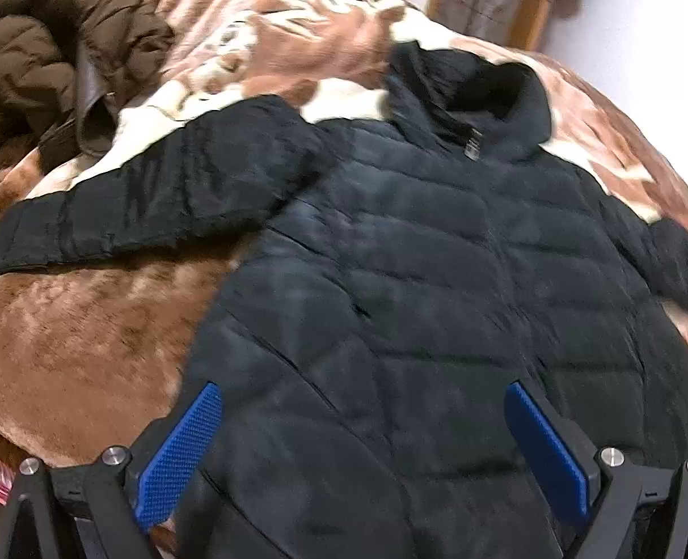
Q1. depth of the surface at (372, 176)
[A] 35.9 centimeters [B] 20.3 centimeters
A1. A

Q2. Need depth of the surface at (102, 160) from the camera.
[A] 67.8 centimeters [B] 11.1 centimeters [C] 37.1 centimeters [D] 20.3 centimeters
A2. C

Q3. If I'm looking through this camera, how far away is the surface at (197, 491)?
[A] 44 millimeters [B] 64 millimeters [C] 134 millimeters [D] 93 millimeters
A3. C

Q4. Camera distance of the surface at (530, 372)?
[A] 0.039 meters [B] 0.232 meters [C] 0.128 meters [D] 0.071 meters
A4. B

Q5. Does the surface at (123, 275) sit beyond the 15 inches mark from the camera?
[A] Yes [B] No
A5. B

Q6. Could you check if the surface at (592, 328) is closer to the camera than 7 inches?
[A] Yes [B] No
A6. B

